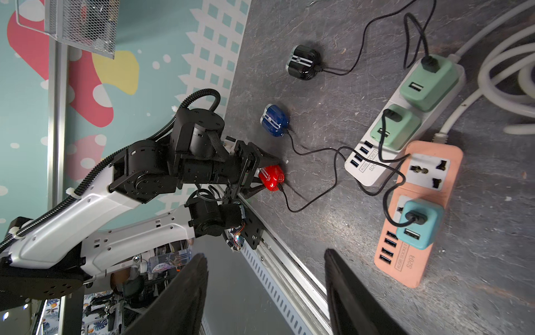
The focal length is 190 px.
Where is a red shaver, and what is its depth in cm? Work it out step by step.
Position in the image: (272, 177)
Edge pixels: (263, 183), (282, 171)
Span in the image = sqrt((282 - 263)^2 + (183 - 171)^2) = 22 px
Physical span ≈ 5.1 cm
Distance = focal length * physical span / span in the image = 190 * 5.1 / 22 = 44.0 cm
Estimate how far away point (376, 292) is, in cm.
27.1
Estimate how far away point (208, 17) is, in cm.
60.2
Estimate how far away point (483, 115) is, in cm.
20.5
